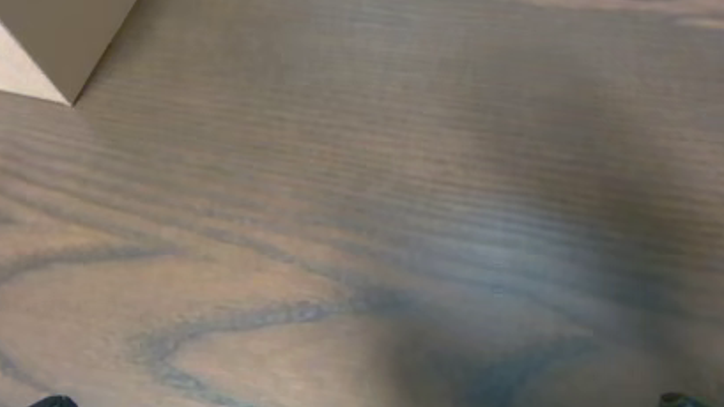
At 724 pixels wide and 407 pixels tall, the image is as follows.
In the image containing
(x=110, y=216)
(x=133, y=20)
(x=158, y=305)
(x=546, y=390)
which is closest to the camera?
(x=546, y=390)

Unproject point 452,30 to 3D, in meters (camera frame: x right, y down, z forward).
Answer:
(0.049, -0.092, 0.313)

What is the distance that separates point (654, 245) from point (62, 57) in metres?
0.30

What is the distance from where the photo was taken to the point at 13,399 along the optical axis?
235 mm

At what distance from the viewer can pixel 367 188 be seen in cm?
27.1

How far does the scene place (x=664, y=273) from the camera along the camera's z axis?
0.793 ft

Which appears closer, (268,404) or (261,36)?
(268,404)

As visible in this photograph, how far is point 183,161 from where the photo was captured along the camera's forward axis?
0.28 metres

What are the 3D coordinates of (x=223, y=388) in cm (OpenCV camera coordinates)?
(-5.7, 7.6, 23.2)

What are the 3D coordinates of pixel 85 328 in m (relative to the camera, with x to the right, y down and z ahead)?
(-0.121, 0.055, 0.248)

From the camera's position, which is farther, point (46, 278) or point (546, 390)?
point (46, 278)

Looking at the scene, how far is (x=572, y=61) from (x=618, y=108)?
36 millimetres

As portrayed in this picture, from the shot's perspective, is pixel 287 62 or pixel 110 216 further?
pixel 287 62

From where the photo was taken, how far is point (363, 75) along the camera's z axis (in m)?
0.30

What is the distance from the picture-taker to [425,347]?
0.768 ft

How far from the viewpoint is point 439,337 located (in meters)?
0.24

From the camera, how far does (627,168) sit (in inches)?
10.49

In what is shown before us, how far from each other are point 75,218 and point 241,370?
0.12m

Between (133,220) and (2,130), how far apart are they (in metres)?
0.10

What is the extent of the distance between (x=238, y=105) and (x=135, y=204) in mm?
72

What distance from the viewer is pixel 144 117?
30.0cm

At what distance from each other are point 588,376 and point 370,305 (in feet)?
0.30

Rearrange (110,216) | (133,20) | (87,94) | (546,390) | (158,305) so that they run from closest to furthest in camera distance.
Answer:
(546,390), (158,305), (110,216), (87,94), (133,20)
